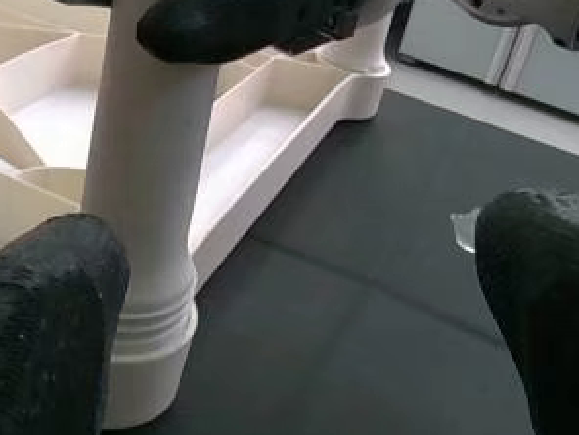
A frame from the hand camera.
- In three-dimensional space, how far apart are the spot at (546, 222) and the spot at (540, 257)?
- 0.2 in
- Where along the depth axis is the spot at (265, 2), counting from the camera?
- 8.7 in
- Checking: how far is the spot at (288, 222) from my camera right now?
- 18.0 in
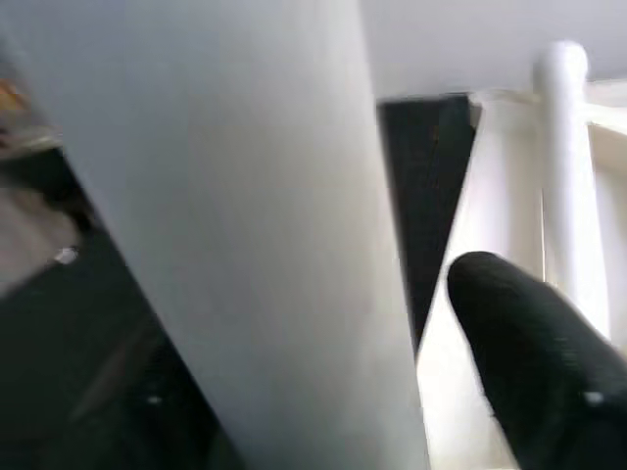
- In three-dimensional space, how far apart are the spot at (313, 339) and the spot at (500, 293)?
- 1.6 in
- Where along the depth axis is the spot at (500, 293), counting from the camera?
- 2.9 in
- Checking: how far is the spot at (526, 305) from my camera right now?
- 2.7 in
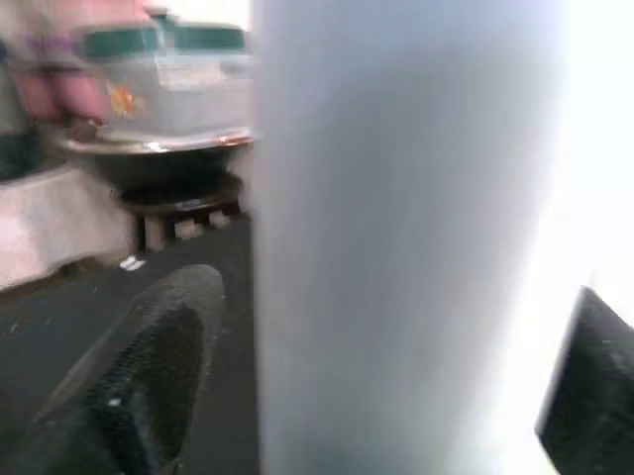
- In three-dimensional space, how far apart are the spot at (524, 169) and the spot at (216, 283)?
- 2.7 in
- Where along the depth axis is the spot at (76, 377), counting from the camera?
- 2.4 in
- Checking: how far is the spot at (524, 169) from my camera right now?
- 1.8 in
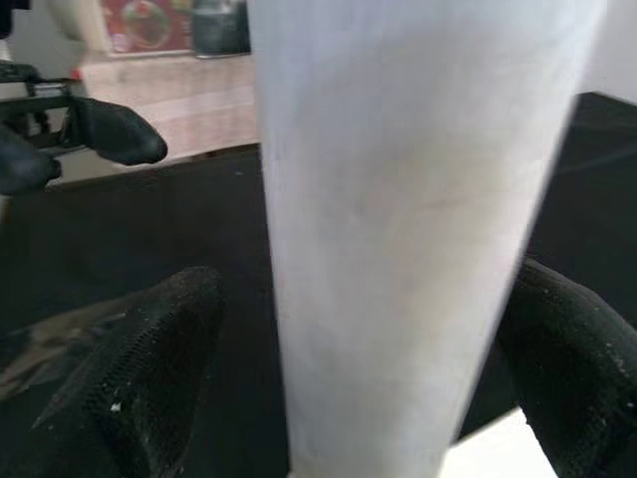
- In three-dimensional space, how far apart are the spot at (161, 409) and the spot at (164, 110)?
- 25.8 in
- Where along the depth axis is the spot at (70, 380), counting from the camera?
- 2.6 in
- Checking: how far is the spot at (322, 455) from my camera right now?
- 3.6 in
